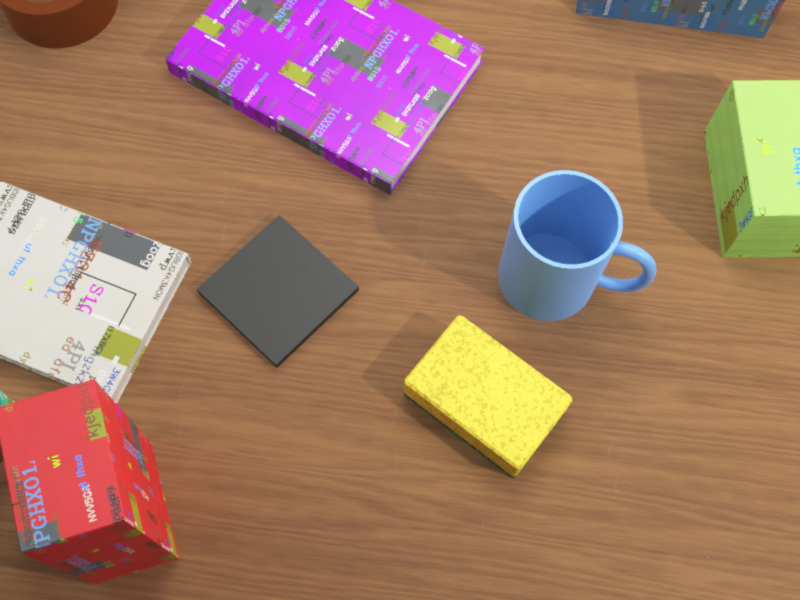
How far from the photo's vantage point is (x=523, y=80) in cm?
89.6

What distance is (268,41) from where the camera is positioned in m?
0.881

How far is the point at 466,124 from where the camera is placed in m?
0.879

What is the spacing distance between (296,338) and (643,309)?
0.279m

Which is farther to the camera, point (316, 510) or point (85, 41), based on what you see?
point (85, 41)

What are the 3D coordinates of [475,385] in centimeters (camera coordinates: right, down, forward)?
(5.6, 6.4, 75.6)

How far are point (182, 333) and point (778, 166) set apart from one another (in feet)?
1.576

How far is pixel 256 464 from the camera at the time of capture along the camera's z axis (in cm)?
76.7

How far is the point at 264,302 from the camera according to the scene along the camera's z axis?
806 mm

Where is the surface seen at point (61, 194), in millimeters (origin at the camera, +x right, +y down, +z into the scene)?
(-282, -88, 848)

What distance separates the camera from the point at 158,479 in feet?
2.466

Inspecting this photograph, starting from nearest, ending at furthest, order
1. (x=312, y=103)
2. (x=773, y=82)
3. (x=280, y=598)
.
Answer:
1. (x=280, y=598)
2. (x=773, y=82)
3. (x=312, y=103)

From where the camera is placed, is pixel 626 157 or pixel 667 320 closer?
pixel 667 320

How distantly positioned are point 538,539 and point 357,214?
0.981ft

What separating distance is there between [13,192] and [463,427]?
41.3cm

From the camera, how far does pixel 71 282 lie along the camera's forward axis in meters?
0.800

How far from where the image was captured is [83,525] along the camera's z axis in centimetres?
58.4
